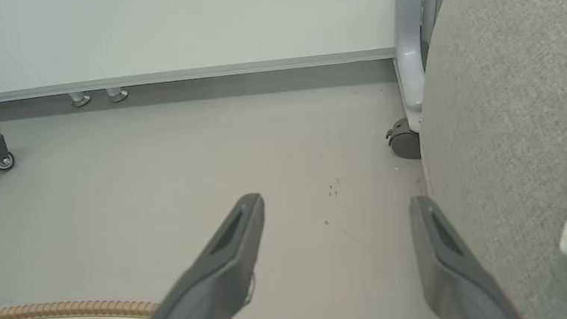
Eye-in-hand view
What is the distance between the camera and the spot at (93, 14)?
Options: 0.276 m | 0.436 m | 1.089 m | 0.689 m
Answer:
0.689 m
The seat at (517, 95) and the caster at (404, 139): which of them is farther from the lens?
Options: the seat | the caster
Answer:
the caster
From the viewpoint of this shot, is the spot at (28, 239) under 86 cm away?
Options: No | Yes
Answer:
Yes
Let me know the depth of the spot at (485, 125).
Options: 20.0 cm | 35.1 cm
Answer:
20.0 cm
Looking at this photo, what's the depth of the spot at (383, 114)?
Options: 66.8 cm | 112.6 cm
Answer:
66.8 cm
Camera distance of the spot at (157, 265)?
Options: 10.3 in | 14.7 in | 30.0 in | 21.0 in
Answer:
21.0 in
